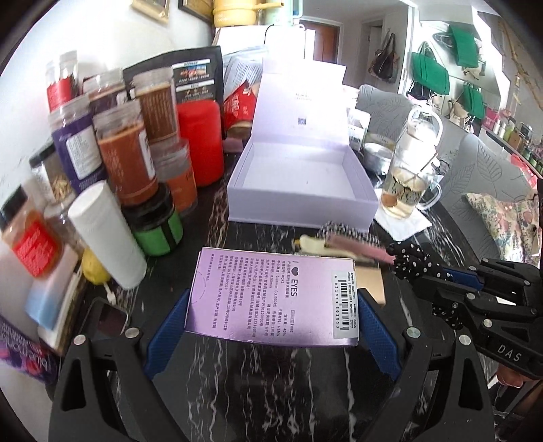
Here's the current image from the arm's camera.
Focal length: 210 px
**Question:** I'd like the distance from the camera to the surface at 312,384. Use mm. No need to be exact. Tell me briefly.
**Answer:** It's about 159 millimeters away.

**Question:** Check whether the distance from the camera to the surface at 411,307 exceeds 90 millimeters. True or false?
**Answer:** True

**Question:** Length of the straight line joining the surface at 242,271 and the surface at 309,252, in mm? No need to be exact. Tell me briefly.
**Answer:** I get 146 millimeters.

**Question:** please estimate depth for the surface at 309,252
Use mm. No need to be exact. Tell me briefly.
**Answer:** Roughly 241 millimeters.

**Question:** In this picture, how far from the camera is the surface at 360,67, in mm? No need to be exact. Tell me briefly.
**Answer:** Roughly 2151 millimeters from the viewpoint.

